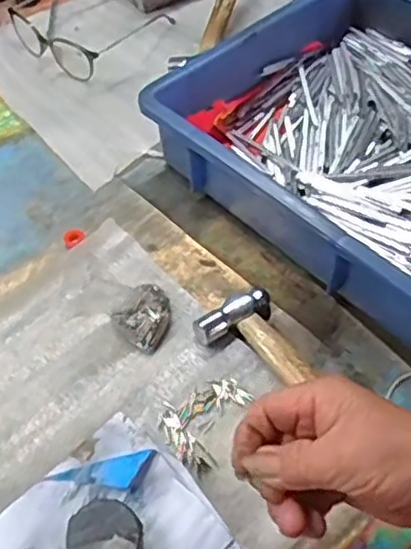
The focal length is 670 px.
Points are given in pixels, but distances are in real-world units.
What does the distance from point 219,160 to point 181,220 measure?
3.07 inches

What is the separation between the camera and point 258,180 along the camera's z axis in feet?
1.591

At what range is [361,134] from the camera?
585mm

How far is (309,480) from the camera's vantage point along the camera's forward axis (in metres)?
0.337

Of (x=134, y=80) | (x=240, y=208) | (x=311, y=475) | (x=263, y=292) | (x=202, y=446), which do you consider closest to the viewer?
(x=311, y=475)

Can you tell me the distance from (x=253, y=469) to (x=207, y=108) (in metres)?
0.353

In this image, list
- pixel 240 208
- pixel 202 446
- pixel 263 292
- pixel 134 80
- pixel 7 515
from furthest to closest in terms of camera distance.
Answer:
1. pixel 134 80
2. pixel 240 208
3. pixel 263 292
4. pixel 202 446
5. pixel 7 515

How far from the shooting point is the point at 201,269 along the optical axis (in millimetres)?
529

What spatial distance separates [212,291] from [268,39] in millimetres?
250

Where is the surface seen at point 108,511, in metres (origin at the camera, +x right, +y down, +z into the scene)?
(-0.052, 0.125, 0.359)

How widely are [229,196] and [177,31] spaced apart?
0.247 metres

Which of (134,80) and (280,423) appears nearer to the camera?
(280,423)

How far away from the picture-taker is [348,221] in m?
0.520

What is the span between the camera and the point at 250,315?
0.489 m

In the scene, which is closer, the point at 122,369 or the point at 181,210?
the point at 122,369

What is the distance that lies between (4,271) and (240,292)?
7.36 inches

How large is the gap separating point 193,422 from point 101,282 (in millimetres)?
113

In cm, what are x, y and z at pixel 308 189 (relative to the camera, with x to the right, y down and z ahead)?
(8.3, -6.9, 54.6)

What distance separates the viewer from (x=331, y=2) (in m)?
0.636

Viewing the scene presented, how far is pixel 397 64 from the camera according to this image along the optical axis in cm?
62.2

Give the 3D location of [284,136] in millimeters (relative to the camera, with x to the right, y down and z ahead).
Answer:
(70, -123, 596)

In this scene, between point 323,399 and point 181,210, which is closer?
point 323,399

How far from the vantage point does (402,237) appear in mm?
503
